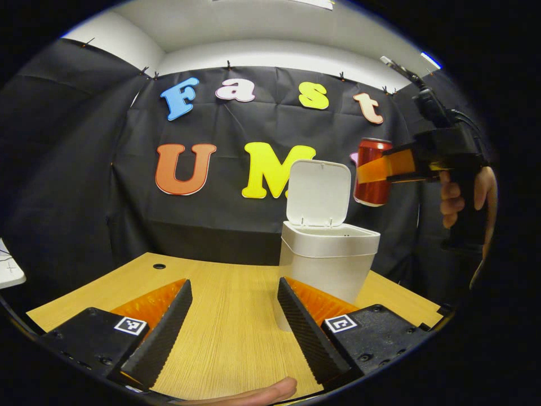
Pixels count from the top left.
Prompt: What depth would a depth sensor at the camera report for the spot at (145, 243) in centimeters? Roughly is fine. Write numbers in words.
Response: Seventy-one centimetres.

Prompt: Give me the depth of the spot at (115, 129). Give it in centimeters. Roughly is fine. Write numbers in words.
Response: Sixty centimetres.

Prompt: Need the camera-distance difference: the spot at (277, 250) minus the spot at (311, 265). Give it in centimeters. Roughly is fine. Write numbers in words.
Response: Forty-eight centimetres.

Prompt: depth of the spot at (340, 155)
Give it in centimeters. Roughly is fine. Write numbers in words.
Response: Eighty-nine centimetres.

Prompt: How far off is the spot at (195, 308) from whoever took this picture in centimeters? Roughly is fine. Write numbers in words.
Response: Thirty-seven centimetres.

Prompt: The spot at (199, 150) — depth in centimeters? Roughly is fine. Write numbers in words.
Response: Seventy-seven centimetres.

